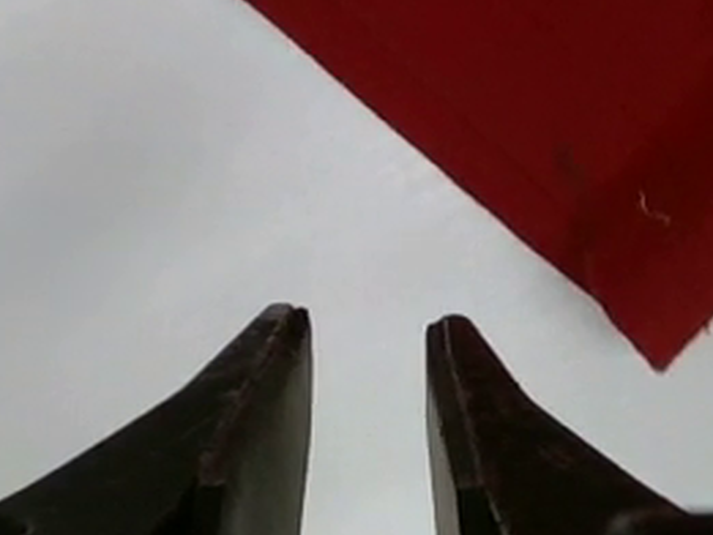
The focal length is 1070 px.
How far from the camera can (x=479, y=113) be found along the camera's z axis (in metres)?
0.225

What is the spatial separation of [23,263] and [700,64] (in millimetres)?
165

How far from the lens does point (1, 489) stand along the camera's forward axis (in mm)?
306

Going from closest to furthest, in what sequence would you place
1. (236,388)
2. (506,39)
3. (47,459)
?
1. (236,388)
2. (506,39)
3. (47,459)

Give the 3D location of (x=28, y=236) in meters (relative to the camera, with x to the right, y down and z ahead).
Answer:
(-0.079, -0.008, 0.260)

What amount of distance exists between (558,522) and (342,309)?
7.34 inches

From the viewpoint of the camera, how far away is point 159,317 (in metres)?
0.267

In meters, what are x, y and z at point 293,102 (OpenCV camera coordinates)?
(-0.014, -0.036, 0.232)

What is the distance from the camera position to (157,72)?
23.3 cm

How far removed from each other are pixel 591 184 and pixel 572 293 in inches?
1.23

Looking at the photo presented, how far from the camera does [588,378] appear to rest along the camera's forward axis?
258mm

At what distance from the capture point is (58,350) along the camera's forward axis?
0.277m

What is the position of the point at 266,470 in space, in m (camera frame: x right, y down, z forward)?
(-0.010, 0.022, 0.118)

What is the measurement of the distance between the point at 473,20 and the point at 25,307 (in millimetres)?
135

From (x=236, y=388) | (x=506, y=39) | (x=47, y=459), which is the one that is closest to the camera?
(x=236, y=388)

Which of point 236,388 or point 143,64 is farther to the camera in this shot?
point 143,64

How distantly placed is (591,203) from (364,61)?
0.058 m

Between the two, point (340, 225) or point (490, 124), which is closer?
point (490, 124)

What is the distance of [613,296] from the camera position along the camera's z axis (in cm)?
22.7

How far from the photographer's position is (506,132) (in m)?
0.226

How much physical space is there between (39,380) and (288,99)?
0.350ft

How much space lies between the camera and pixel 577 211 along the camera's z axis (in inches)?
9.11
